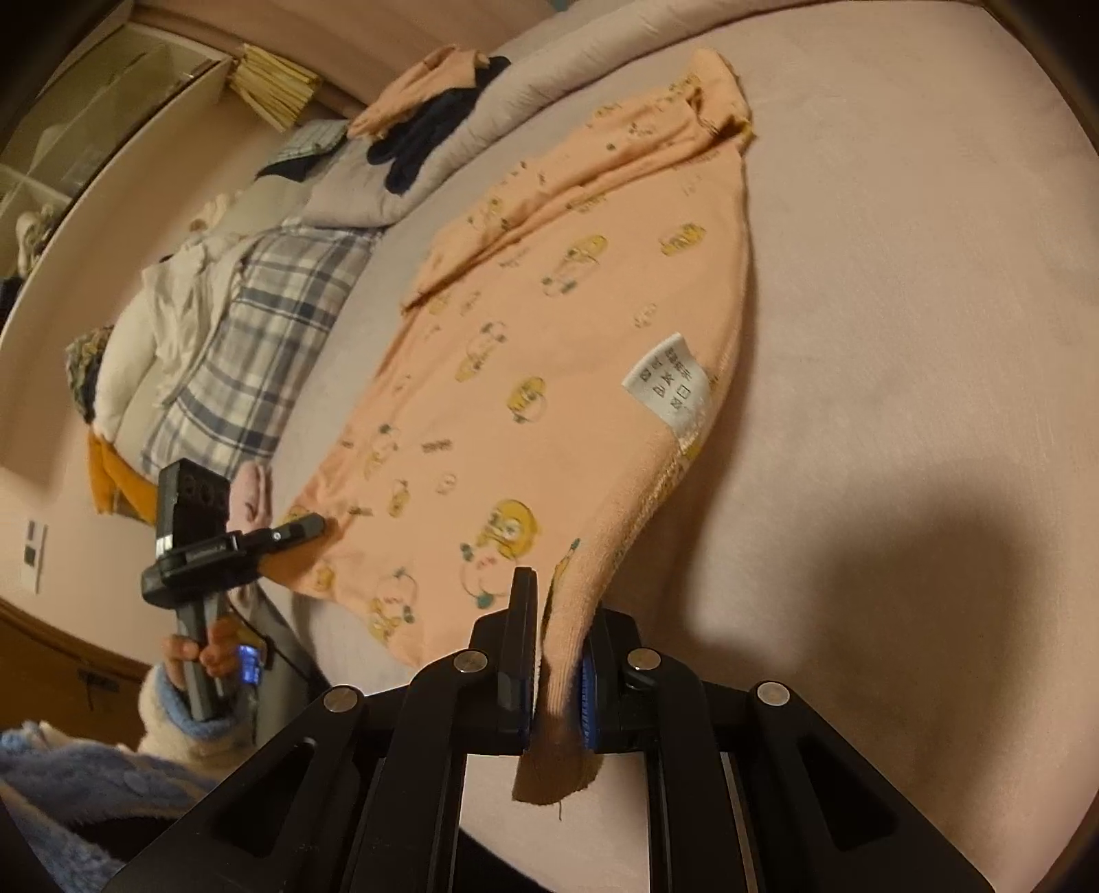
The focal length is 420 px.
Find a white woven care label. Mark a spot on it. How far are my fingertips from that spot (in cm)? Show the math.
Where the fingertips would meet: pixel (550, 586), depth ≈ 12.9 cm
White woven care label: pixel (670, 385), depth ≈ 10.5 cm
Ahead = object depth − fingertip depth = 10.5 − 12.9 = -2.4 cm
Right of the fingertips ≈ 3.1 cm
Down from the fingertips ≈ -5.9 cm
Straight-line distance = √(ahead² + right² + down²) = √((-2.4)² + 3.1² + (-5.9)²) = 7.1 cm
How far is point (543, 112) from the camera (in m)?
0.45
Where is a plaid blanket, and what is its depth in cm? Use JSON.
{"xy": [255, 330], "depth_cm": 66.2}
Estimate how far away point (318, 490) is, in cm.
34.1
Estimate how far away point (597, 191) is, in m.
0.23
